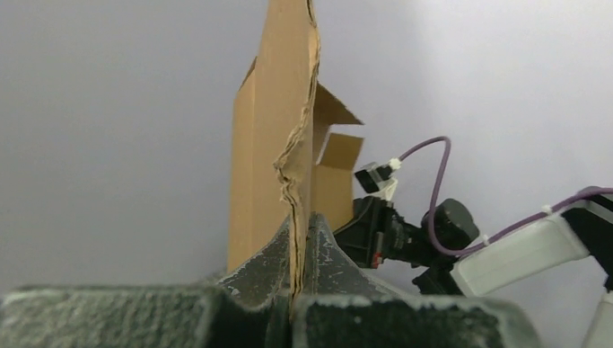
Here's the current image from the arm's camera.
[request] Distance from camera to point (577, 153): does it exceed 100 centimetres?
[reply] No
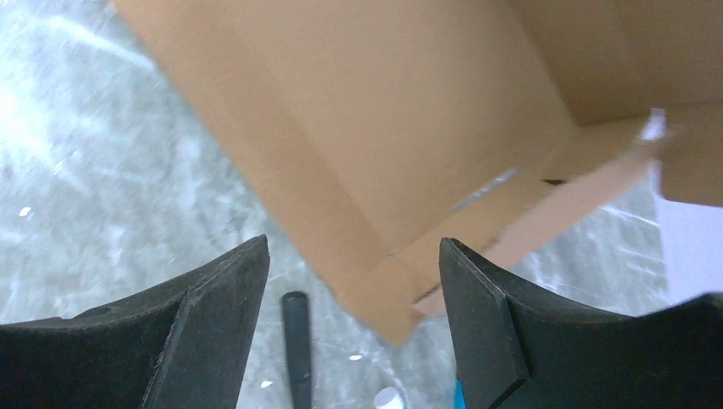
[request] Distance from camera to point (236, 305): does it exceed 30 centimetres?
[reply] No
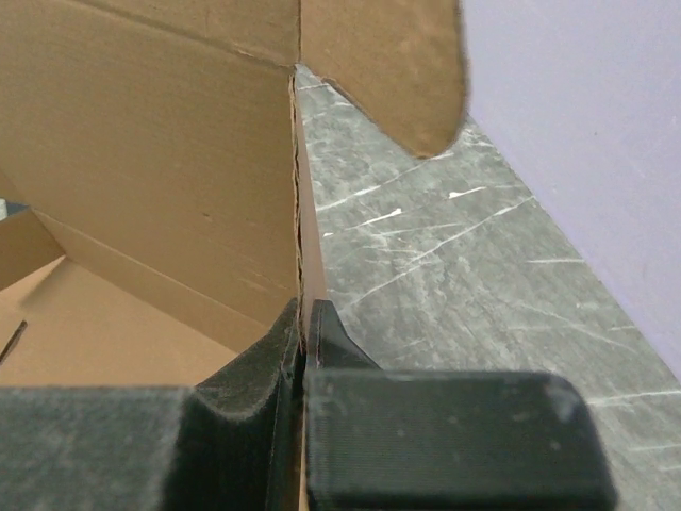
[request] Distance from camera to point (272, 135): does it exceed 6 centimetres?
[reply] Yes
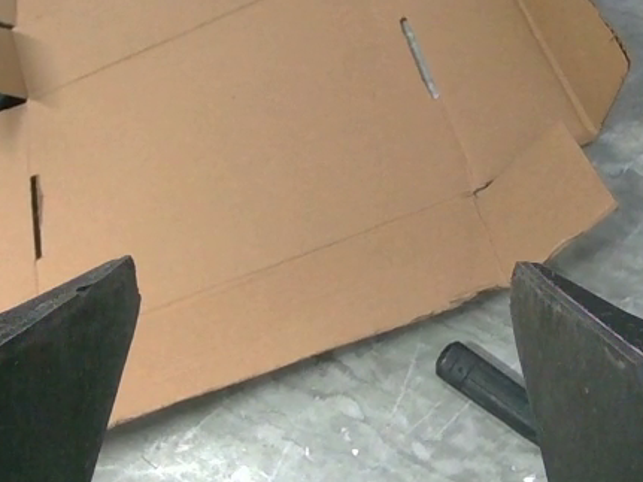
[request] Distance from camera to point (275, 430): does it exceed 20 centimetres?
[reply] Yes
